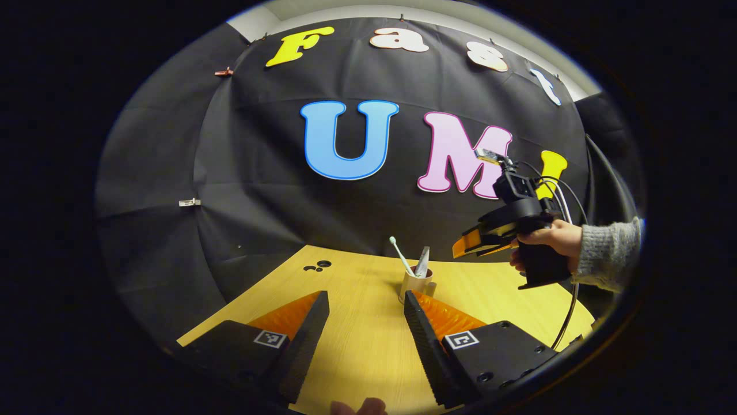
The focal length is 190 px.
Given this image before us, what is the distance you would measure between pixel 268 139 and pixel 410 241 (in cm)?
70.4

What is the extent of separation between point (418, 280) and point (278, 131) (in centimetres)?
71.3

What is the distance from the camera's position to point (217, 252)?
1.861ft

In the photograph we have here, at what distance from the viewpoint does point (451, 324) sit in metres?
0.09

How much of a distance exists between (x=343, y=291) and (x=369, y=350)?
0.24m

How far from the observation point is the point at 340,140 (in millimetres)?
566

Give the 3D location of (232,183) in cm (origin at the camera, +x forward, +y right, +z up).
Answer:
(58.2, -53.3, 13.0)

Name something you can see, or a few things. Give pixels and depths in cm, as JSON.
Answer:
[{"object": "cup", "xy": [416, 284], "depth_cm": 42.1}]

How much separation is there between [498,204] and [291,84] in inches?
37.74

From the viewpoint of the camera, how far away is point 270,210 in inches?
26.36

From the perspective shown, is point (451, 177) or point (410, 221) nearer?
point (451, 177)

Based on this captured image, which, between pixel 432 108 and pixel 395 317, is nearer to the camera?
pixel 395 317

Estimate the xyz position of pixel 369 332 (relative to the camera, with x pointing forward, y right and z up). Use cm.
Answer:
(32.2, 0.5, -29.7)

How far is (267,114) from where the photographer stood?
0.54 metres

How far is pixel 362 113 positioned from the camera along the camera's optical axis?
0.53 metres

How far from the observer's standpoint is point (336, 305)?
41.4cm

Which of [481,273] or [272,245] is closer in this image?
[481,273]

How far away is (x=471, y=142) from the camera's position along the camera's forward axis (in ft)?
1.73
